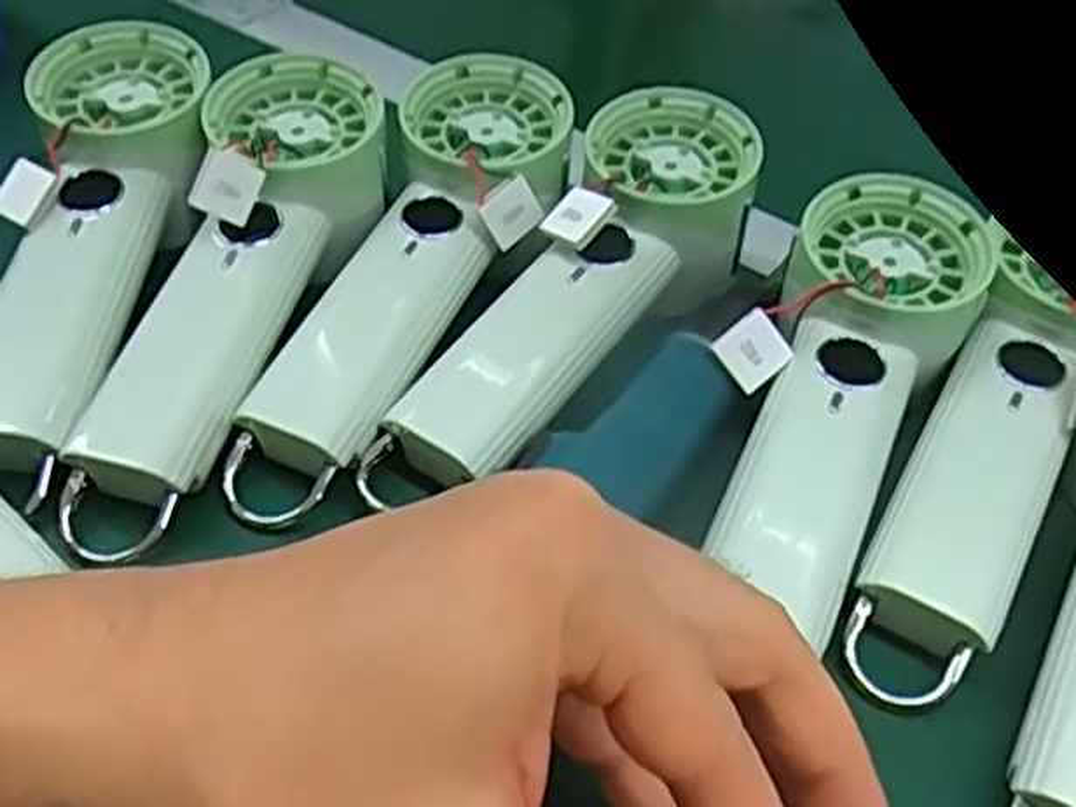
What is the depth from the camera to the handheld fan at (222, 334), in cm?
34.3
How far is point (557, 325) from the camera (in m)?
0.344
